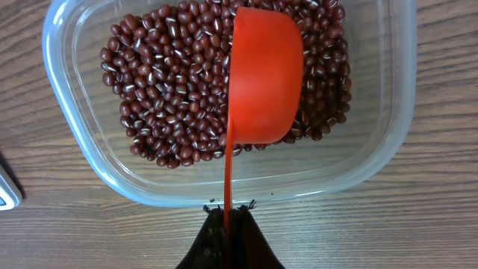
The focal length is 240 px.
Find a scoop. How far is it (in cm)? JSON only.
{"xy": [267, 51], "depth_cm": 9.4}
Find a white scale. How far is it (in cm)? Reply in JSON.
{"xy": [12, 193], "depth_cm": 24.4}
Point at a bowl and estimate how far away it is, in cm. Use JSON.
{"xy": [311, 167], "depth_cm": 19.0}
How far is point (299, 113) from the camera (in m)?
0.144
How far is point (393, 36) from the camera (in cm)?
14.8
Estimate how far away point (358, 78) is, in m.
0.160
